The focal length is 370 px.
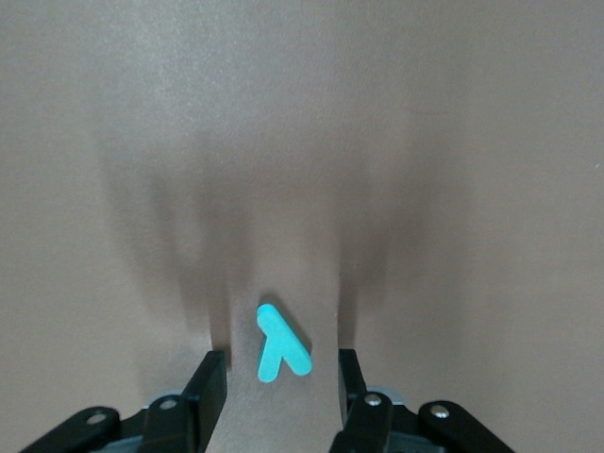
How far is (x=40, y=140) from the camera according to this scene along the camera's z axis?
0.442 ft

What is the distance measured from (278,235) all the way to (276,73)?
64mm

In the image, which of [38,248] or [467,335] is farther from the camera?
[467,335]

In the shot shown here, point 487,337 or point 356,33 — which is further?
point 487,337

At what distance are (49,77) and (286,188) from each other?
0.10m

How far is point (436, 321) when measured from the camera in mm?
169

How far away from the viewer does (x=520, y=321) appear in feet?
0.57

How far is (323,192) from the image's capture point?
0.15m

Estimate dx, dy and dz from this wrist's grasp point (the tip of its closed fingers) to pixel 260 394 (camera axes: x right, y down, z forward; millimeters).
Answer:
(-10, 13, 2)

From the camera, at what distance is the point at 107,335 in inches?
6.01

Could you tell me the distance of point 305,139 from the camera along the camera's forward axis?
14.6cm

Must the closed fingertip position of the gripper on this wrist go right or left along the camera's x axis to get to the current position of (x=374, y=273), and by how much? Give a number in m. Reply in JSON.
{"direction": "right", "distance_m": 0.041}

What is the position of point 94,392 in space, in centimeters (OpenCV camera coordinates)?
(-9.1, 7.0, 15.7)

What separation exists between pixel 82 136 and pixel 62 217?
3.3 centimetres

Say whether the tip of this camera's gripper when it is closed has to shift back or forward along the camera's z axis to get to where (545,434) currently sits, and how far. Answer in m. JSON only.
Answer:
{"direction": "forward", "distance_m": 0.025}

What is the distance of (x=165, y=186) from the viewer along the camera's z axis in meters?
0.14

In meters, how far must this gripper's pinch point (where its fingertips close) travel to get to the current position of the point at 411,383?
0.06

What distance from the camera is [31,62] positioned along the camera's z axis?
129 mm

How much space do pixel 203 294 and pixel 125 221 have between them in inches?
1.69

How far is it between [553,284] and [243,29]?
177 millimetres

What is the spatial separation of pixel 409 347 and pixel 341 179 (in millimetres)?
85

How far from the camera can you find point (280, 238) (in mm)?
153

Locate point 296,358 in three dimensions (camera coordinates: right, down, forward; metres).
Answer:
(-0.003, 0.054, 0.156)

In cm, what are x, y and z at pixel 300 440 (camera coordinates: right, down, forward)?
(-0.2, 10.0, 17.3)

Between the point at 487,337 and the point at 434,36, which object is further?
the point at 487,337
